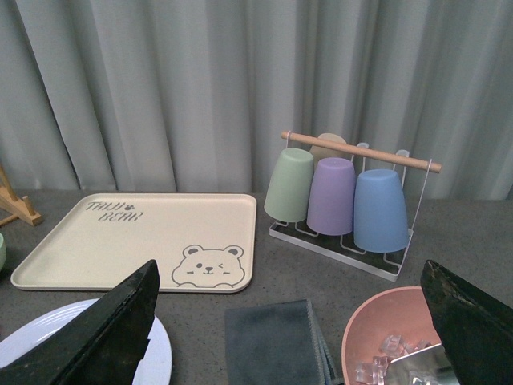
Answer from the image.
Compared with the fingertips, the plate seen at (154, 369) sits off to the side by 5 in left.
Moving straight along its axis, the tool tip reaches the level of the plate seen at (154, 369) after 5 in.
In the gripper's frame, the plate seen at (154, 369) sits relative to its pointing line, up or down, at 11 in down.
